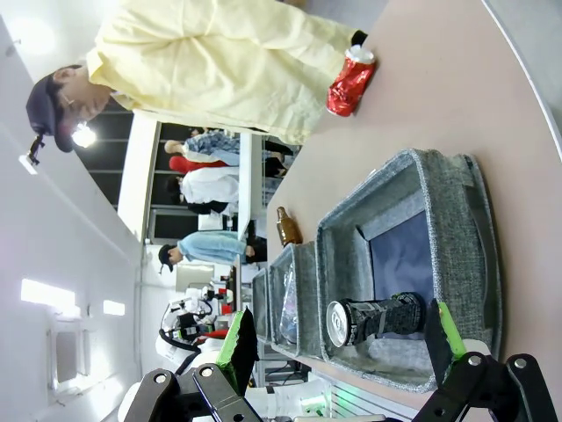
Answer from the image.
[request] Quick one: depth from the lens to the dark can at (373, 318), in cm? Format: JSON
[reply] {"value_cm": 33.0}
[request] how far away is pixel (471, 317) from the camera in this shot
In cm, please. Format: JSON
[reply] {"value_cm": 22.4}
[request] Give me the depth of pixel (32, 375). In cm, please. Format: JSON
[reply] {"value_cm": 198.1}
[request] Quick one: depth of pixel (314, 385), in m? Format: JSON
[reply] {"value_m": 0.993}
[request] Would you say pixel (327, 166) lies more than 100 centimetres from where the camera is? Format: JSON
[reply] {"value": false}
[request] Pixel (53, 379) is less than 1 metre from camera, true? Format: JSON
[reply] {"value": false}
